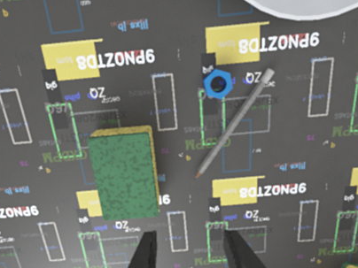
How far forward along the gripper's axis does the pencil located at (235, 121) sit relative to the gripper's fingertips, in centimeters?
Roughly 15.1 cm
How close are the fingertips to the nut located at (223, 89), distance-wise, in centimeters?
Roughly 16.9 cm
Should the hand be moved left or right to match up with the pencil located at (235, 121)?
Right
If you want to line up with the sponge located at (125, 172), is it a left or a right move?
Left
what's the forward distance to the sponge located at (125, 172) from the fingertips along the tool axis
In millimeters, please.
Roughly 125 mm
